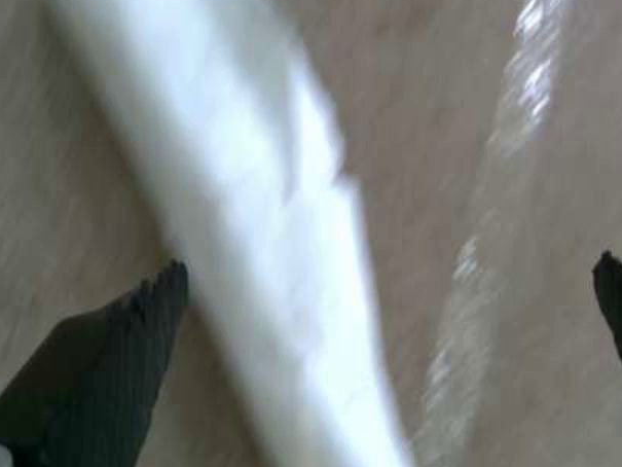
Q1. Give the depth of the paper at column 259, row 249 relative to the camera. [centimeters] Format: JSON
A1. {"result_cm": 22.5}

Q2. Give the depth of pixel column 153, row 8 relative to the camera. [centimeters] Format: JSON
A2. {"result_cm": 22.6}

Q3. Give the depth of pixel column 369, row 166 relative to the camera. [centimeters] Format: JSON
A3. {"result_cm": 31.4}

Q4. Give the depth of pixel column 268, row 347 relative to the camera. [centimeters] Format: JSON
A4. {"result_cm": 22.8}

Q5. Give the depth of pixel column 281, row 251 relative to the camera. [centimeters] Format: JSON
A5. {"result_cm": 22.8}

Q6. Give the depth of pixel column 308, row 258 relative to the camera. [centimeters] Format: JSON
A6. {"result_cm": 23.2}

